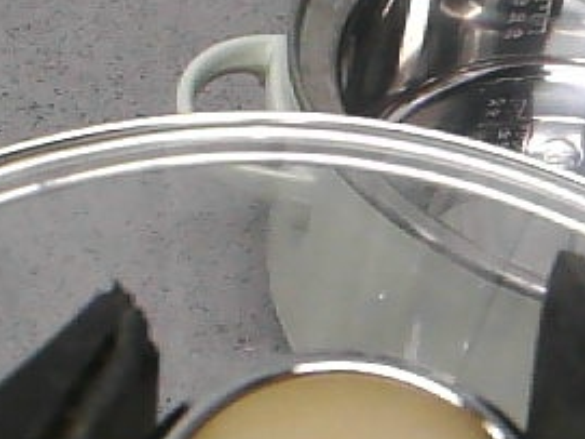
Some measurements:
Operator: Find the distance between the surface at column 314, row 187 and the camera. Round it. Reply in plain English.
Robot: Somewhere near 0.32 m.
Operator: Is the distance from the camera to the surface at column 475, row 435 greater than the distance to the surface at column 381, row 264? True or false?
Robot: false
Operator: Depth to the surface at column 212, row 409, please. Round it. Reply in plain English.
Robot: Roughly 0.11 m.
Operator: Camera distance of the surface at column 504, row 61? Round it. Reply in plain English.
Robot: Looks like 0.46 m.
Operator: What depth would a depth sensor at the camera report for the surface at column 521, row 163? Round it. Reply in plain English.
Robot: 0.20 m or so.
Operator: Checking: how far is the surface at column 119, row 392 from my camera right now? Round it. Reply in plain English.
Robot: Somewhere near 0.11 m.
